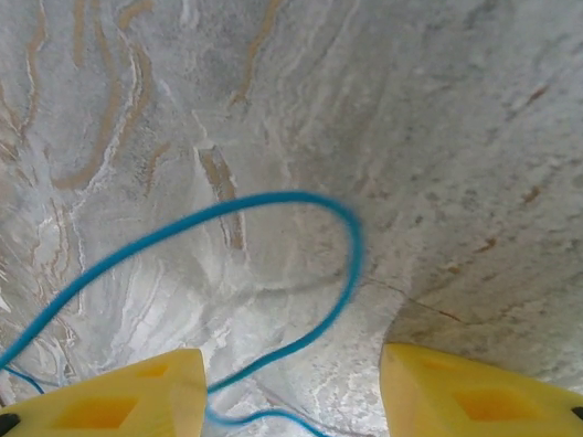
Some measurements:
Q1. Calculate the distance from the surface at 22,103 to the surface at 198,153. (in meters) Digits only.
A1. 0.043

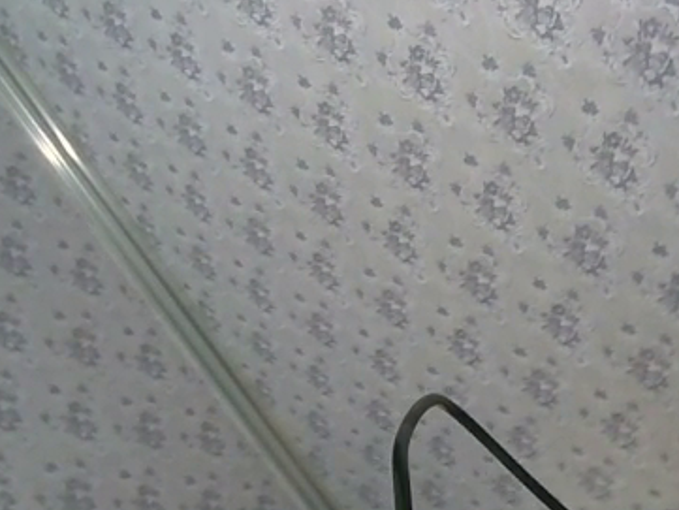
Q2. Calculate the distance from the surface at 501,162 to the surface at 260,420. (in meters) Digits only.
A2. 0.547

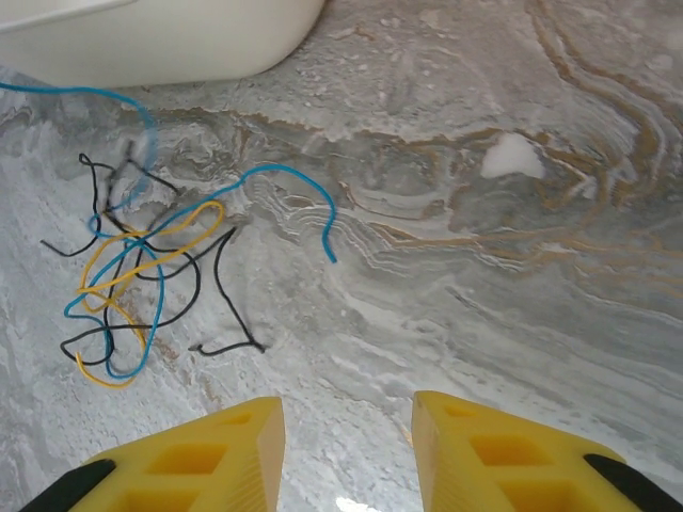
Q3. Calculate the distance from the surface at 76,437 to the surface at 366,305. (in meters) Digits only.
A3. 0.201

